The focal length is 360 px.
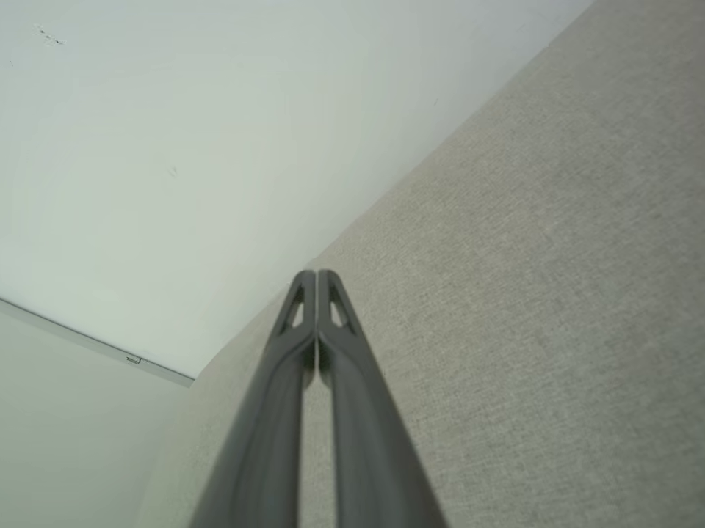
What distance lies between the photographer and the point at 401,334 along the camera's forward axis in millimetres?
285

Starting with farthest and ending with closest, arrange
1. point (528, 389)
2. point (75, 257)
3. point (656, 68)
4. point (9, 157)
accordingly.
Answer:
point (75, 257) > point (9, 157) > point (656, 68) > point (528, 389)

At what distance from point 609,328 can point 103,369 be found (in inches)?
46.43

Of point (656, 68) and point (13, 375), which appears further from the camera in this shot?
point (13, 375)

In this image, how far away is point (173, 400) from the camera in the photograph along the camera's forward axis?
3.478 ft

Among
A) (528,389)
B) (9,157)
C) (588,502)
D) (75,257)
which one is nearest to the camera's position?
(588,502)

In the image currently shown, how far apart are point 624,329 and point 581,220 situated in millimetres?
71

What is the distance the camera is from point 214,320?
0.909 m

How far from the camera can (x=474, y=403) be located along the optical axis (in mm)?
211

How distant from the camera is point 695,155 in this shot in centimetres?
19.0

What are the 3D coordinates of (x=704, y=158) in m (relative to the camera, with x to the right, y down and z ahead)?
(0.172, -0.052, 0.186)

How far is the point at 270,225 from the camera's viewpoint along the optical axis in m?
0.719

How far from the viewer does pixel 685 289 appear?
0.166 metres

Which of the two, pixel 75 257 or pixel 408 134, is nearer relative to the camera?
pixel 408 134

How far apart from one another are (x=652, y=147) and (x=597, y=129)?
0.146 feet

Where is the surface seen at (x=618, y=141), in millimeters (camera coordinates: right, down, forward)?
(160, -74, 229)

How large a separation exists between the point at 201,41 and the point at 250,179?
0.231m

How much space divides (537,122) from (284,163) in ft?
1.424

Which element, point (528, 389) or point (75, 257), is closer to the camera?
point (528, 389)

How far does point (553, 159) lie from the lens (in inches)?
10.30

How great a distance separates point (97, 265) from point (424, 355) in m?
0.851

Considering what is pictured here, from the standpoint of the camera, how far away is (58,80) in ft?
1.759

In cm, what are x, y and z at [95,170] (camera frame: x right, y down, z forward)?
(-49.6, -18.3, 64.0)
